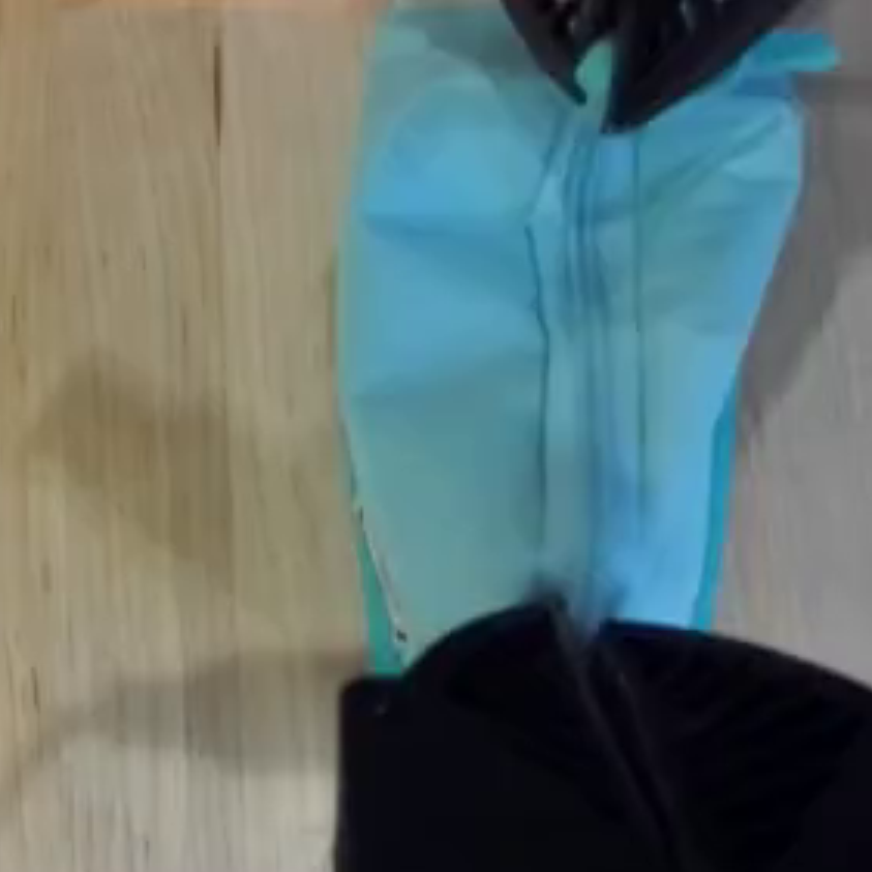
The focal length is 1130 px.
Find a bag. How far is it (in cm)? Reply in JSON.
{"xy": [557, 339], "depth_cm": 21.2}
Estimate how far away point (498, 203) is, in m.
0.224
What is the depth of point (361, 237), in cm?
22.9
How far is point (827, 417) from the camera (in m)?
0.283
